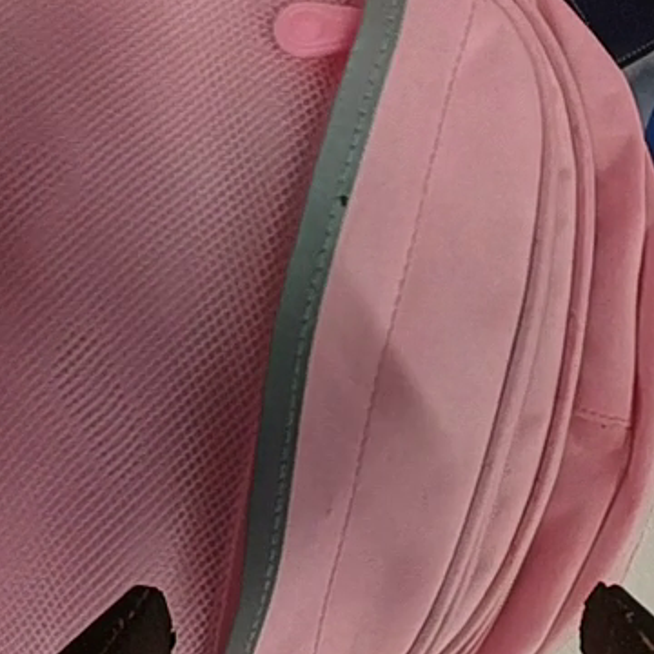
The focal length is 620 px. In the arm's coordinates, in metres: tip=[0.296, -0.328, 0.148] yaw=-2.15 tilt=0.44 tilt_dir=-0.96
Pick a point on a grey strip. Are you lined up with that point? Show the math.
Grey strip: at (369, 62)
Where the gripper would land: (355, 526)
Offset right in the picture ≈ 0.003 m
Offset up in the picture ≈ 0.105 m
Picture right, in the arm's axes = (cos(yaw), sin(yaw)) = (cos(-2.15), sin(-2.15)) = (-0.547, -0.837)
Picture up, in the arm's axes = (-sin(yaw), cos(yaw)) = (0.837, -0.547)
Move = offset right × picture right + offset up × picture up = 0.003 × (-0.547, -0.837) + 0.105 × (0.837, -0.547) = (0.086, -0.060) m
Target = tip + move = (0.296, -0.328) + (0.086, -0.060) = (0.382, -0.388) m
Distance to move = √(0.086² + (-0.060)²) = 0.105 m
Lined up (within 0.02 m)? 0.105 ≥ 0.02, so no
